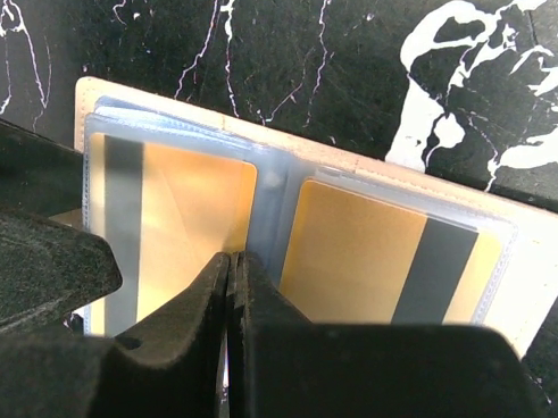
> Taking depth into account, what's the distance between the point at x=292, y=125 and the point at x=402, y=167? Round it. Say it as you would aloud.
Three centimetres.
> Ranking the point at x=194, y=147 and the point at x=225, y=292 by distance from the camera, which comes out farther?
The point at x=194, y=147.
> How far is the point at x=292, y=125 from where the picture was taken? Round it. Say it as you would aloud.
Thirteen centimetres.
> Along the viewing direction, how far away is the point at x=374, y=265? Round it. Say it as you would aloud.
Thirteen centimetres.
